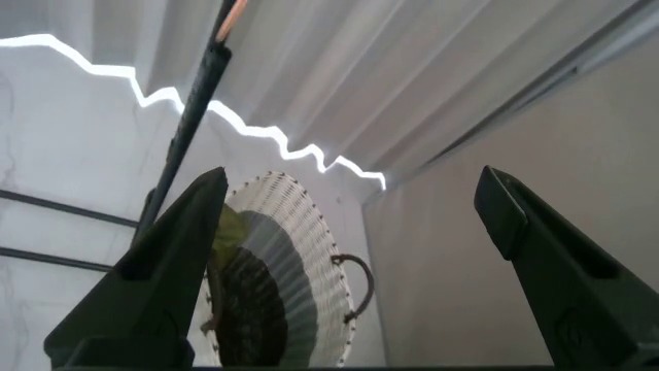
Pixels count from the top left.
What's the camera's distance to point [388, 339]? roughly 124.0 cm
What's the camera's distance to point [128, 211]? roughly 98.6 cm
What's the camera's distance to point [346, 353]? roughly 64.8 cm
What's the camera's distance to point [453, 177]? roughly 125.2 cm
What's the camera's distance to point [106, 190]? roughly 98.1 cm
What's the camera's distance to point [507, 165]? roughly 110.1 cm
